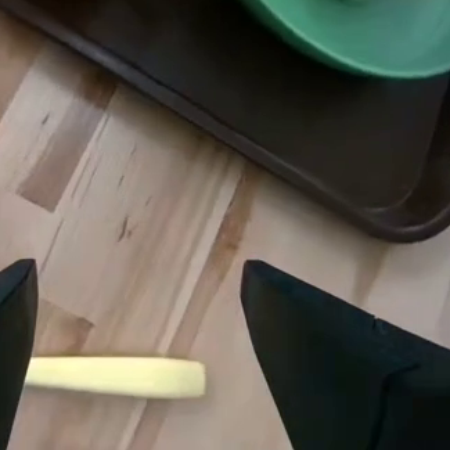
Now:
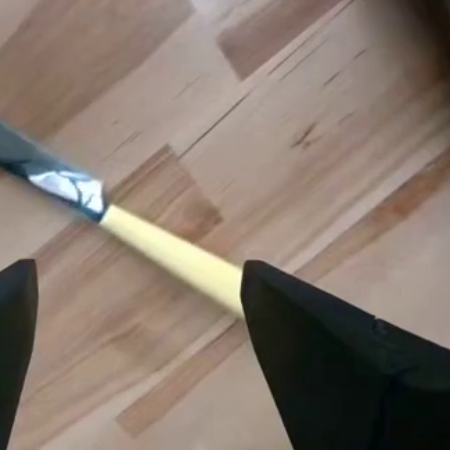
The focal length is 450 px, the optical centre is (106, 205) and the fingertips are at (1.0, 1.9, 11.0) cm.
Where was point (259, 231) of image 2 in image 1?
[128, 317]
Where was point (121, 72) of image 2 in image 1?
out of view
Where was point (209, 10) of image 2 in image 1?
[1, 175]
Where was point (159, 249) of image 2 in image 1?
[52, 373]
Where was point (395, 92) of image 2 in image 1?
[175, 166]
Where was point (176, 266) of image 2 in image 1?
[75, 380]
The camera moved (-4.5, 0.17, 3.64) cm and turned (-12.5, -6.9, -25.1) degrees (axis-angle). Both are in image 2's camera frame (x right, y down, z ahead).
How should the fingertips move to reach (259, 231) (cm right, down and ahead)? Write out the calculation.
In image 1: (128, 317)
Lens distortion: small
With the camera's turn undone = (128, 317) rotated by (12.5, 6.9, 25.1) degrees = (152, 230)
Parallax in x = 152 - 259 = -107 px
Pixels from centre = 152 - 106 = 46 px
Depth = (focal length · move right - pixels from centre · move ahead) / parallax = (450 · (-4.5) - 46 · 3.64) / (-107) = (-2025 - 167.44) / (-107) = -2192.44 / (-107) = 20.5 cm
Right of the camera = (x - centre x) · depth / focal length = (259 - 106) · 20.5 / 450 = 7.0 cm
Down from the camera = (y - centre y) · depth / focal length = (231 - 205) · 20.5 / 450 = 1.2 cm
From the fingertips = (right, down, depth) - fingertips = (7.0, 1.2, 20.5) - (1.0, 1.9, 11.0) = (6.0, -0.7, 9.5) cm
Is that point where the fingertips would close? no
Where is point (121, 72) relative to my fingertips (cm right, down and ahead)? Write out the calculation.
In image 1: out of view, so can't triangulate
Depth by eye ≈ 17.7 cm
Right of the camera = (x - centre x) · depth / focal length = (121 - 106) · 17.7 / 450 = 0.6 cm
Down from the camera = (y - centre y) · depth / focal length = (72 - 205) · 17.7 / 450 = -5.2 cm
From the fingertips = (right, down, depth) - fingertips = (0.6, -5.2, 17.7) - (1.0, 1.9, 11.0) = (-0.4, -7.1, 6.7) cm
Is that point where the fingertips would close? no
